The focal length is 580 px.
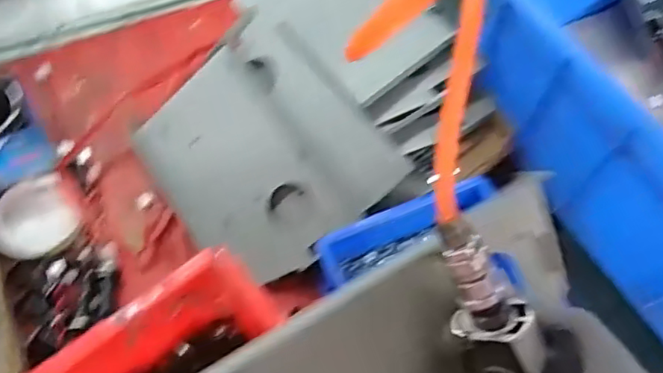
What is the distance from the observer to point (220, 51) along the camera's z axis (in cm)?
69.7

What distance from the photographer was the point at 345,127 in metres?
0.649

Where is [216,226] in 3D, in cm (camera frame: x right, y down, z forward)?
(-13.3, 4.6, 65.5)

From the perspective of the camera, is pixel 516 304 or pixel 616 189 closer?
pixel 516 304

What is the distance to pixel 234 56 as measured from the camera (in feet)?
2.266

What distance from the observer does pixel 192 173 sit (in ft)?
2.221

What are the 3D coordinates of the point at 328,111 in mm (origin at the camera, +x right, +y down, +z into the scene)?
(-5, -84, 655)

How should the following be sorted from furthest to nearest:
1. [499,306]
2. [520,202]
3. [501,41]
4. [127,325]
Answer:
[501,41] > [127,325] > [520,202] > [499,306]

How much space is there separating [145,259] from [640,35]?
2.232ft

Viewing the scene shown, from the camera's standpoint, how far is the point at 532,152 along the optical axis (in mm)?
688

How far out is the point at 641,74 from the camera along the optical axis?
800 mm

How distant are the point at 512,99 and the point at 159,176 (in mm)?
418

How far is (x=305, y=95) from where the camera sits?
662 mm

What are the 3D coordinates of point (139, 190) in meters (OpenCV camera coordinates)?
(-0.233, 0.005, 0.681)

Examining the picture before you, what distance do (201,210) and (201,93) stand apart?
0.476ft

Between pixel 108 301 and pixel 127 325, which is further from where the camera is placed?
pixel 108 301

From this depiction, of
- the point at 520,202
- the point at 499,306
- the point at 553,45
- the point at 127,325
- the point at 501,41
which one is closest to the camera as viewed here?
the point at 499,306

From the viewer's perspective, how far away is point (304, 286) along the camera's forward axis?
2.068 feet

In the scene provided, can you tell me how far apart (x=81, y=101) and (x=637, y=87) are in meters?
0.728

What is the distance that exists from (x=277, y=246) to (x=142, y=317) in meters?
0.176

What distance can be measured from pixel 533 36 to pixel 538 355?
40.0 centimetres

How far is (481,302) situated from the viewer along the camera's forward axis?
0.289m

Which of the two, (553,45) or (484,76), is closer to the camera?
(553,45)
